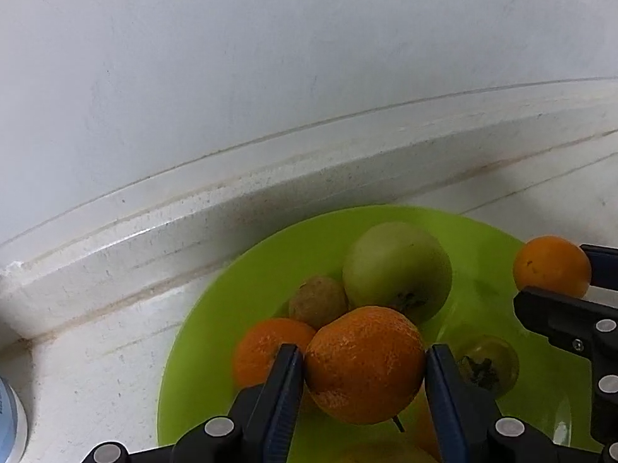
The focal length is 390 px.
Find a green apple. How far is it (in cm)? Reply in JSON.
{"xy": [398, 264], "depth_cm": 16.3}
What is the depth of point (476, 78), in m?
0.233
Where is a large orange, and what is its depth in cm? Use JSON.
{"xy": [362, 361], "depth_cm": 10.5}
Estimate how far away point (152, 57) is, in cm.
13.0
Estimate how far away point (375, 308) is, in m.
0.121
